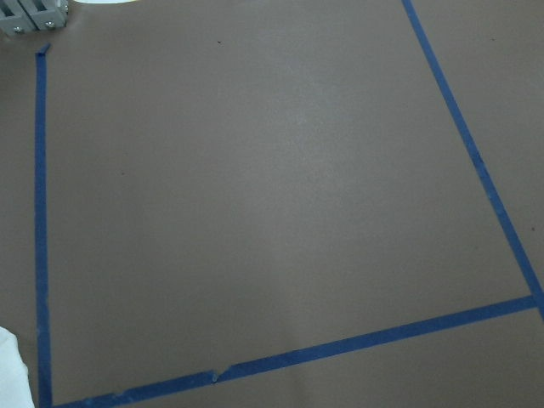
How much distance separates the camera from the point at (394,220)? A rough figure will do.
Approx. 34 centimeters.

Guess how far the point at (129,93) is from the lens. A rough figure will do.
Approx. 39 centimeters.

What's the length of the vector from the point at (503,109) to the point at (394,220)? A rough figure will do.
Approx. 17 centimeters.

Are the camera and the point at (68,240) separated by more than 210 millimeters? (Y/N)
Y.

